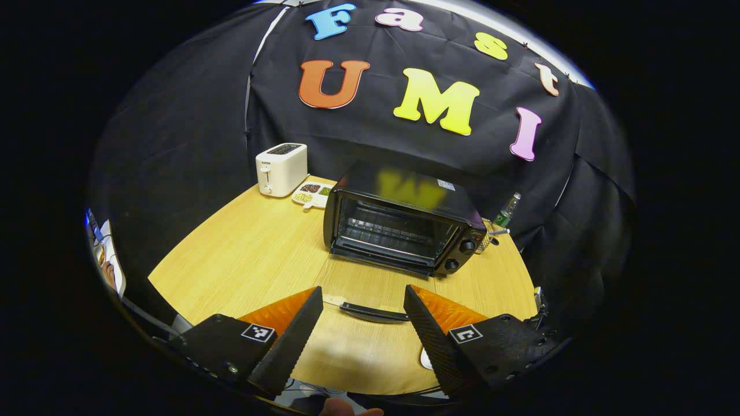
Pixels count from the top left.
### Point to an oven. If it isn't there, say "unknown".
(404, 225)

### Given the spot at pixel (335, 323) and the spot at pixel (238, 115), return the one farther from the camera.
the spot at pixel (238, 115)

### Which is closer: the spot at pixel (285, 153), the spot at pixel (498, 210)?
the spot at pixel (285, 153)

